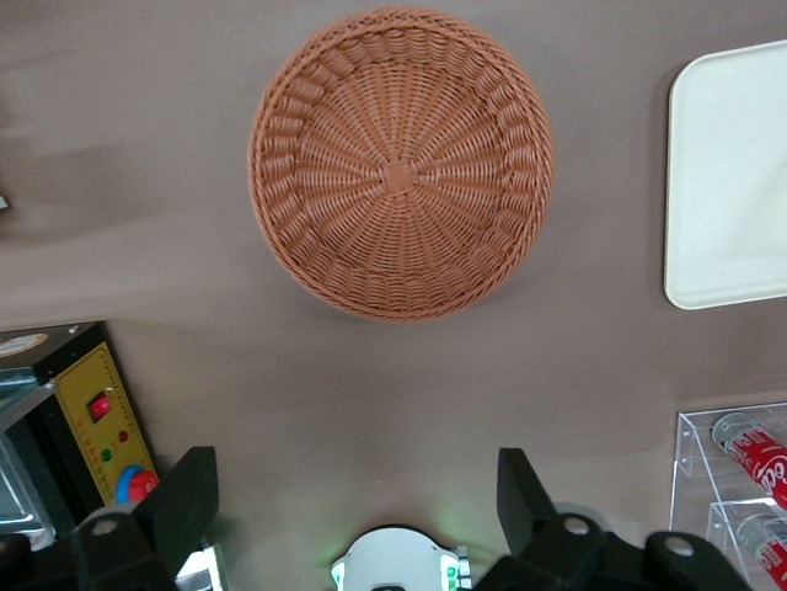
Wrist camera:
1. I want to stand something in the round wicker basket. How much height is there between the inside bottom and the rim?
5 centimeters.
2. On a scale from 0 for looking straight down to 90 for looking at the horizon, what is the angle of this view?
21 degrees.
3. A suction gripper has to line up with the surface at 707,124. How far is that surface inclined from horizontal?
0 degrees.
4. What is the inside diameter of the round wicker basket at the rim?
27 centimeters.
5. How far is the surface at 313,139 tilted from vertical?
85 degrees.
